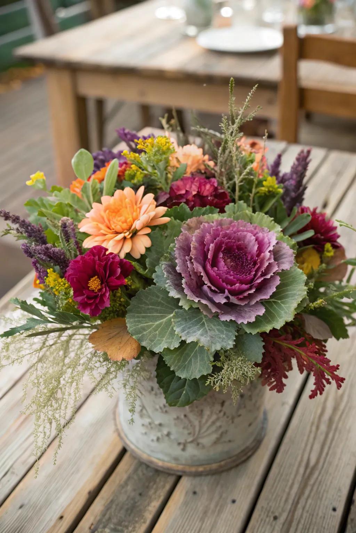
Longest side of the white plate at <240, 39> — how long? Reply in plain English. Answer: I'd say 0.8 feet.
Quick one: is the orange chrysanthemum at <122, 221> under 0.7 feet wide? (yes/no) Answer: yes
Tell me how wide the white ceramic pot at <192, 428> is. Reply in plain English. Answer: Around 0.5 feet across.
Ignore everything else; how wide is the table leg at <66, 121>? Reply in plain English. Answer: Probably around 0.4 feet.
